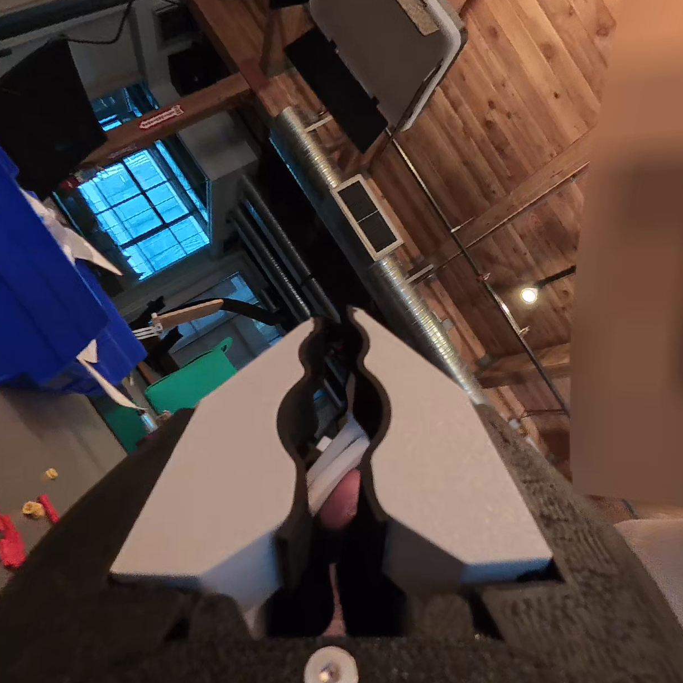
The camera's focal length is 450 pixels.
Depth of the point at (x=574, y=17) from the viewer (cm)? 247.3
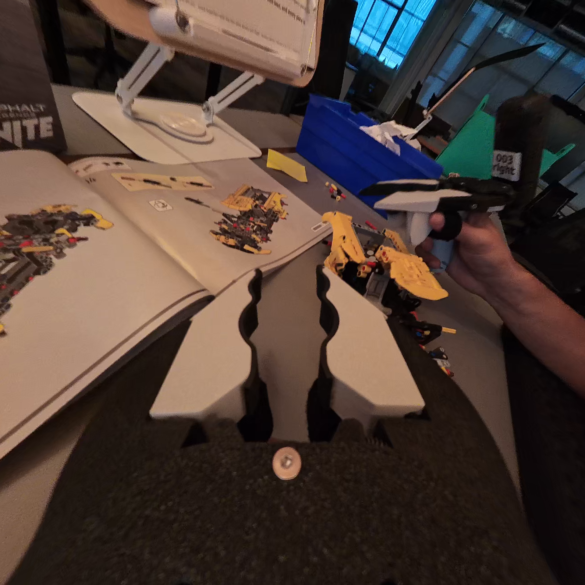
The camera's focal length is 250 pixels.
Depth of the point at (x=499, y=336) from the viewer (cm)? 37.9
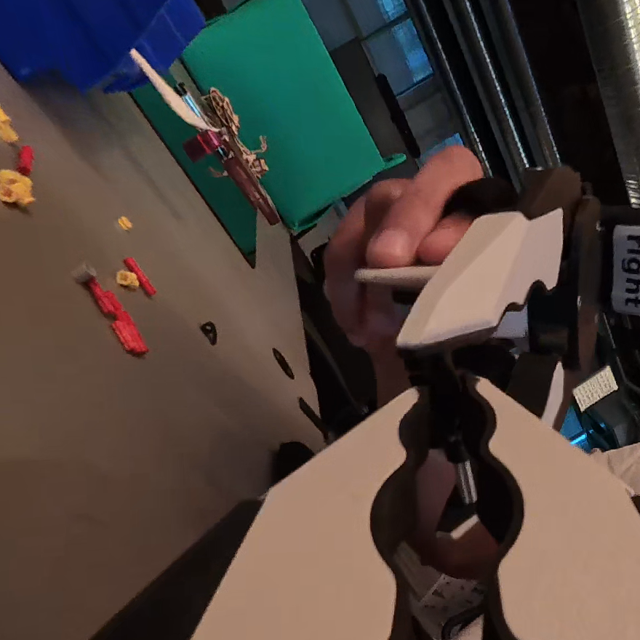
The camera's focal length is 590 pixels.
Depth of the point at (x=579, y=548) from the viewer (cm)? 7.4
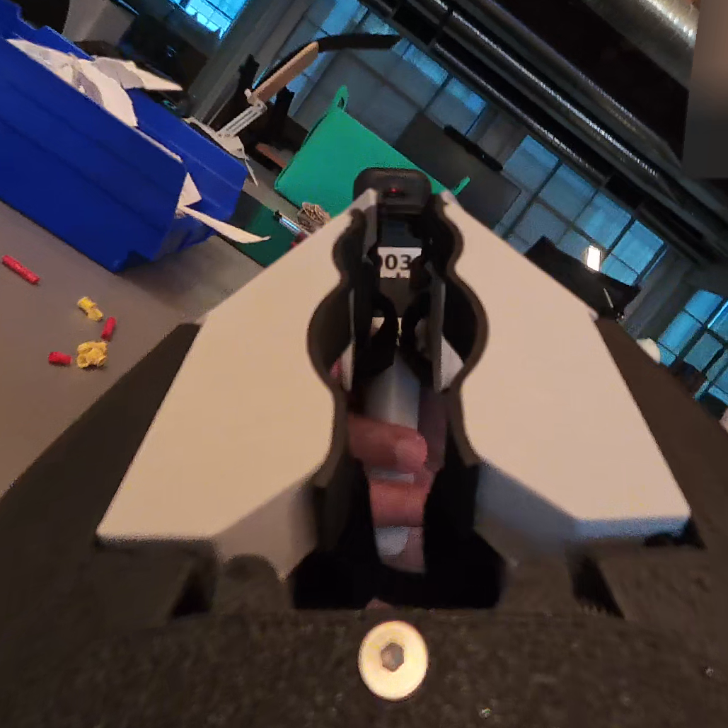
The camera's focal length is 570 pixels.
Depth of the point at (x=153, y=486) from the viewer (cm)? 7.4
